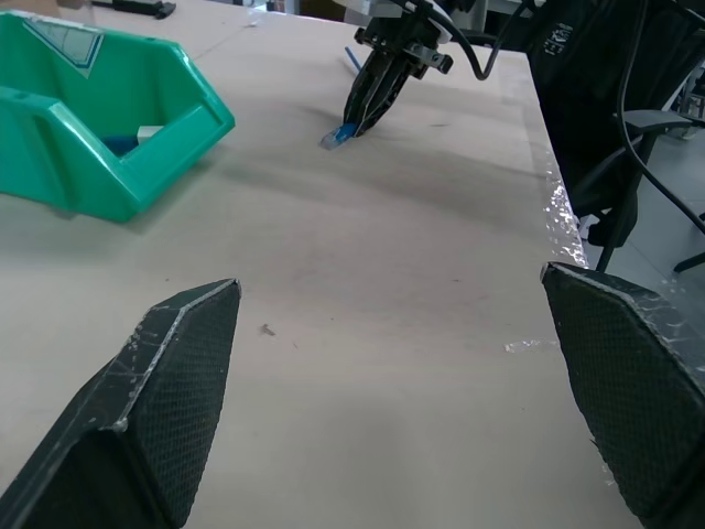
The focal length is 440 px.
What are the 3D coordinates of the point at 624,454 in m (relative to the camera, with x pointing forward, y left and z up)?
(0.070, -0.044, -0.031)

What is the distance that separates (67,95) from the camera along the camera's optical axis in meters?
0.312

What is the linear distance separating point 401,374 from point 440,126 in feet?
0.927

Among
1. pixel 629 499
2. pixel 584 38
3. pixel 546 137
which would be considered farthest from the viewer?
pixel 584 38

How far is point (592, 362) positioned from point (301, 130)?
323 millimetres

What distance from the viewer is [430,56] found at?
0.322m

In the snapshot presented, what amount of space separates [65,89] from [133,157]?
13.1cm

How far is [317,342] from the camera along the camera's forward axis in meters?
0.201

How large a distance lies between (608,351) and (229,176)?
27.5cm

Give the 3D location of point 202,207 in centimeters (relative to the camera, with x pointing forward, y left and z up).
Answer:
(27.6, 9.5, 3.7)

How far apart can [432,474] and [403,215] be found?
0.170m

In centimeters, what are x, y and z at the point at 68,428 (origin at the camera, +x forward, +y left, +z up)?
(5.5, 3.6, -2.1)

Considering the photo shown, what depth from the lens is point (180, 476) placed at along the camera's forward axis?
6.7cm

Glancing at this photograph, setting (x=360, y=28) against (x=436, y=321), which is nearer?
(x=436, y=321)

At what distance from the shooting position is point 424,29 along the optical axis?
0.314m

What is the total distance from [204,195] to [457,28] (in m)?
0.230

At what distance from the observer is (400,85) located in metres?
0.349

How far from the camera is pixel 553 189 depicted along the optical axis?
33.1 cm

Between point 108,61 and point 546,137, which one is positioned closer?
point 108,61

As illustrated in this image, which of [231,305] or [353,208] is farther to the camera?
[353,208]

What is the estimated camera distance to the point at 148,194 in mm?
240

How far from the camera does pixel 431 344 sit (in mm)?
205

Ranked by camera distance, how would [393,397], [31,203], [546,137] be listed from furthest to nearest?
[546,137] > [31,203] > [393,397]
